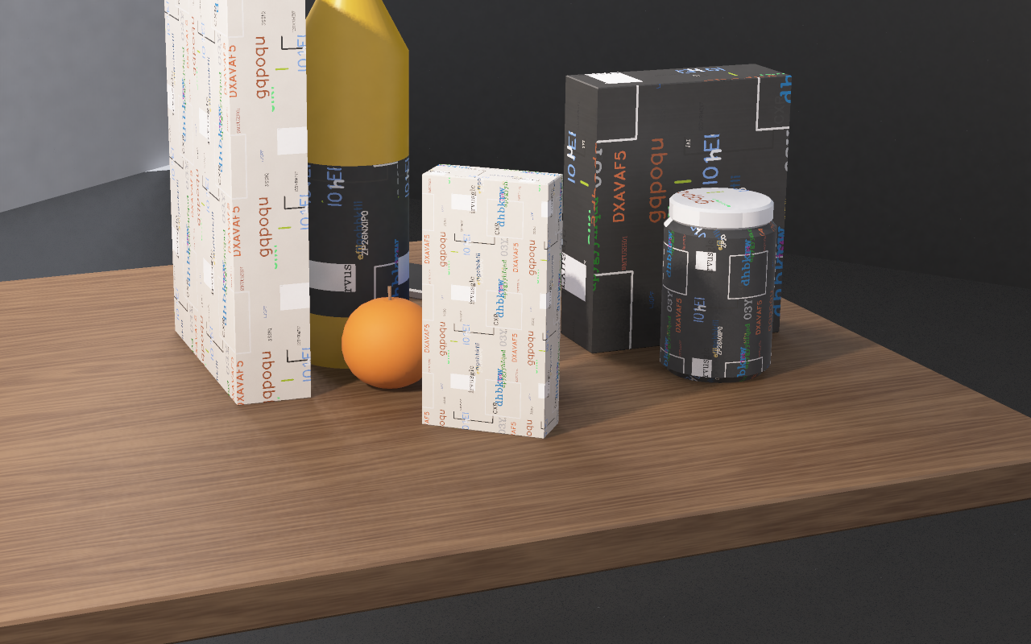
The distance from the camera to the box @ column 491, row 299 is 4.8 ft.
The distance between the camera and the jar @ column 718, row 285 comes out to 5.2 ft.
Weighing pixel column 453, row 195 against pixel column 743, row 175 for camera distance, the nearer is pixel column 453, row 195.
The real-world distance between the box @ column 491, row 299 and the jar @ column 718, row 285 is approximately 0.7 ft.
